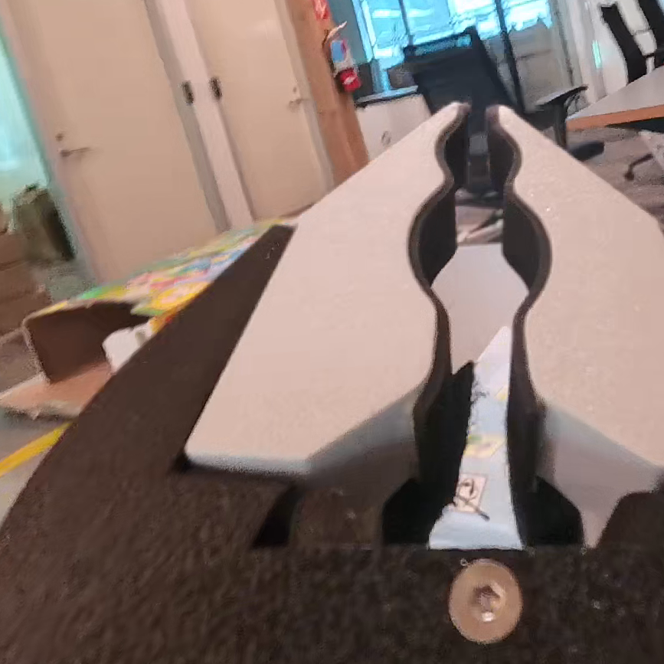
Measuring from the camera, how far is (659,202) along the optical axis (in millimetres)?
2711

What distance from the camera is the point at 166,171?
14.813 ft

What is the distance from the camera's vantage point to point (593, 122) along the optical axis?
150.0 cm

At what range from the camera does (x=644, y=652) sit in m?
0.050

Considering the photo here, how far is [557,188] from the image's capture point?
9.6 centimetres

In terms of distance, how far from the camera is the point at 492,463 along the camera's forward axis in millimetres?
294

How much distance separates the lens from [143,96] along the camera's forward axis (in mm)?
4349

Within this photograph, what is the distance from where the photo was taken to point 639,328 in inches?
2.92

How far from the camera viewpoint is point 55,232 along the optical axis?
14.078ft
